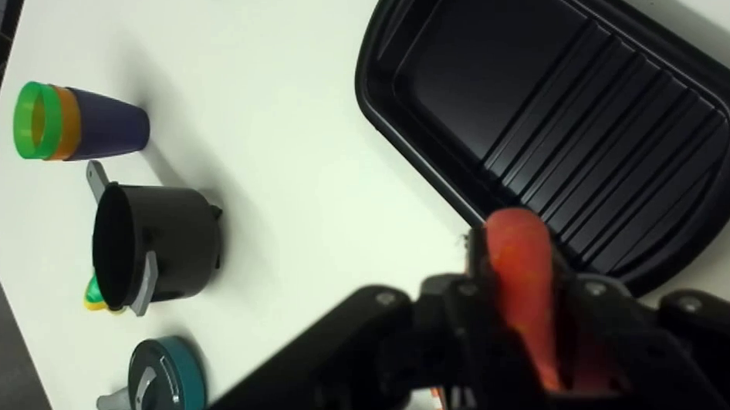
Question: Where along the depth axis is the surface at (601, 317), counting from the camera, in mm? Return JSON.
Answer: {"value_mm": 113}

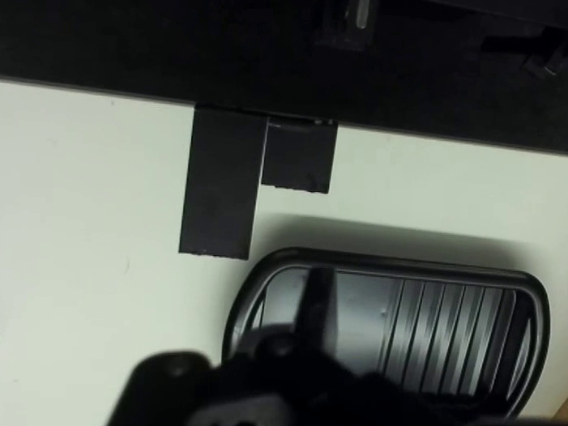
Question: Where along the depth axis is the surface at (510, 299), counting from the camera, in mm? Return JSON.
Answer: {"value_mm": 476}

